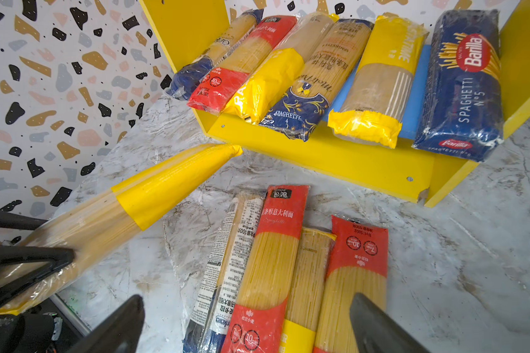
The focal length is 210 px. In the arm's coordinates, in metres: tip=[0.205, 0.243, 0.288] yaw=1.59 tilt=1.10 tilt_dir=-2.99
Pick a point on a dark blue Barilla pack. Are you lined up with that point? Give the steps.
Dark blue Barilla pack: pixel (461, 126)
Where the gripper would land if lowered straight down: (287, 330)
Offset right in the image ≈ 0.210 m
Offset up in the image ≈ 0.159 m
Image right, in the arm's axes = (cos(yaw), sin(yaw)) = (cos(1.59), sin(1.59)) = (-0.019, 1.000)
Image up, in the arm's axes = (-sin(yaw), cos(yaw)) = (-1.000, -0.019)
Move = offset right × image right + offset up × image up = 0.210 × (-0.019, 1.000) + 0.159 × (-1.000, -0.019) = (-0.163, 0.207) m
Goal = tip + move = (0.205, 0.243) + (-0.163, 0.207) = (0.042, 0.450) m
Length of the move = √((-0.163)² + 0.207²) = 0.263 m
Lined up (within 0.02 m)? 0.263 ≥ 0.02, so no
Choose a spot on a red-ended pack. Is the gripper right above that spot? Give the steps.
Red-ended pack: pixel (251, 345)
Where the gripper would land if lowered straight down: (287, 330)
Offset right in the image ≈ -0.046 m
Offset up in the image ≈ -0.016 m
Image right, in the arm's axes = (cos(yaw), sin(yaw)) = (cos(1.59), sin(1.59)) = (-0.019, 1.000)
Image up, in the arm's axes = (-sin(yaw), cos(yaw)) = (-1.000, -0.019)
Move = offset right × image right + offset up × image up = -0.046 × (-0.019, 1.000) + (-0.016) × (-1.000, -0.019) = (0.017, -0.046) m
Goal = tip + move = (0.205, 0.243) + (0.017, -0.046) = (0.222, 0.197) m
Length of the move = √(0.017² + (-0.046)²) = 0.049 m
Lined up (within 0.02 m)? 0.049 ≥ 0.02, so no
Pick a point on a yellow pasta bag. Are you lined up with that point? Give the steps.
Yellow pasta bag: pixel (267, 83)
Where the gripper would land if lowered straight down: (287, 330)
Offset right in the image ≈ 0.015 m (measured parallel to the ground, though from here the point appears left of the landing spot)
Offset up in the image ≈ 0.298 m
Image right, in the arm's axes = (cos(yaw), sin(yaw)) = (cos(1.59), sin(1.59)) = (-0.019, 1.000)
Image up, in the arm's axes = (-sin(yaw), cos(yaw)) = (-1.000, -0.019)
Move = offset right × image right + offset up × image up = 0.015 × (-0.019, 1.000) + 0.298 × (-1.000, -0.019) = (-0.298, 0.009) m
Goal = tip + move = (0.205, 0.243) + (-0.298, 0.009) = (-0.093, 0.252) m
Length of the move = √((-0.298)² + 0.009²) = 0.298 m
Lined up (within 0.02 m)? 0.298 ≥ 0.02, so no
